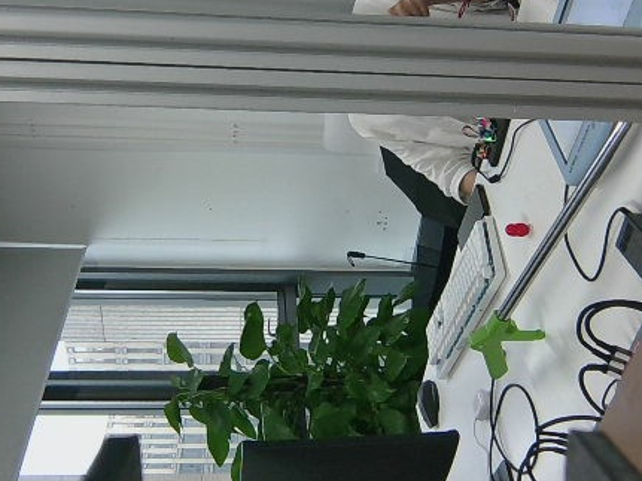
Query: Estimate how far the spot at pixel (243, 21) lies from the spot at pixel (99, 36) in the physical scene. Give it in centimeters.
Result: about 9.1 cm
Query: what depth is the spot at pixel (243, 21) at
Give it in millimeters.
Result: about 429 mm
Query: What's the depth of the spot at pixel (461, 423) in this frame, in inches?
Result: about 56.8 in
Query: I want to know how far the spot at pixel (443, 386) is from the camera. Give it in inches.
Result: about 61.6 in
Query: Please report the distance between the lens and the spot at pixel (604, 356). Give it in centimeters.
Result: about 79.6 cm
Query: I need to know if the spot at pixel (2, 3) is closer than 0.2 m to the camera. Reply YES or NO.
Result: NO
